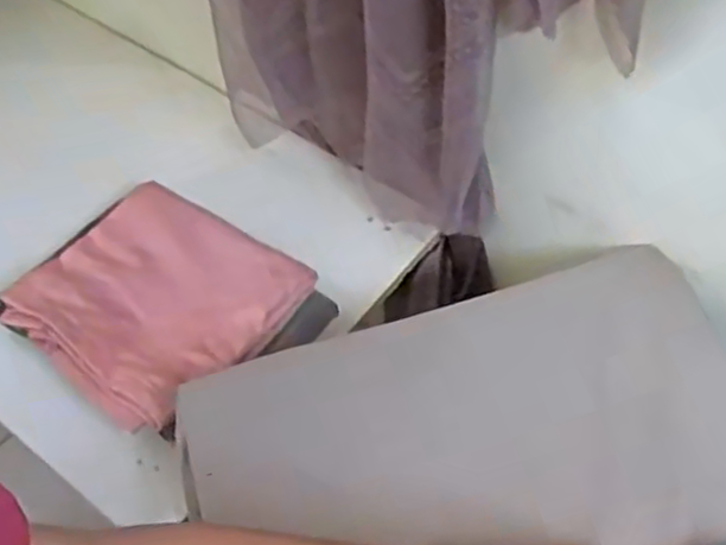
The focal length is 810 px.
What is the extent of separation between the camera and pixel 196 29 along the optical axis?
1.180m

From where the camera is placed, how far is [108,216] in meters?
0.930

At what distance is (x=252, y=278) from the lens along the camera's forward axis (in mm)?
871

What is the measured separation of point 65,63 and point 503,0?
0.722 m

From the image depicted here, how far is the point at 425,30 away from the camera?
0.738 metres

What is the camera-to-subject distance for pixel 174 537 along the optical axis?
0.460m

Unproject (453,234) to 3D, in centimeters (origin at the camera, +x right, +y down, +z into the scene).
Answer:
(10.0, -4.2, 89.6)

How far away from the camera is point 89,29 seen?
1200mm

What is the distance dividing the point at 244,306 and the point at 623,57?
1.467 ft

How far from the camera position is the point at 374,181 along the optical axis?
962 mm

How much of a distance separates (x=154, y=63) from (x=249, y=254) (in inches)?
15.88

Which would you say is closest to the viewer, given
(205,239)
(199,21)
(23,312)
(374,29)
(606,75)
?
(606,75)

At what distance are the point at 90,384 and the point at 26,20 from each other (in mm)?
667

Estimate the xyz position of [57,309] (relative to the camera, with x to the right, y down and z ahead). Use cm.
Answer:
(-31.9, 3.8, 84.2)

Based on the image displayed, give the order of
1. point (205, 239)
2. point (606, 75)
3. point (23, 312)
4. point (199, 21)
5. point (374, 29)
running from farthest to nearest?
point (199, 21), point (205, 239), point (23, 312), point (374, 29), point (606, 75)

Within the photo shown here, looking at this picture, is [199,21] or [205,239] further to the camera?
[199,21]

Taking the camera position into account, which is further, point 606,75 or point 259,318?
point 259,318

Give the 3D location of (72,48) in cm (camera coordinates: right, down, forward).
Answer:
(-41.7, -32.3, 115.8)

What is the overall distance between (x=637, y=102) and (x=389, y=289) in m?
0.364

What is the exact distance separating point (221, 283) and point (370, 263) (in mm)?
182

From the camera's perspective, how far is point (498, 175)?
0.794 meters

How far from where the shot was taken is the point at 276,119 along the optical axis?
0.971 m
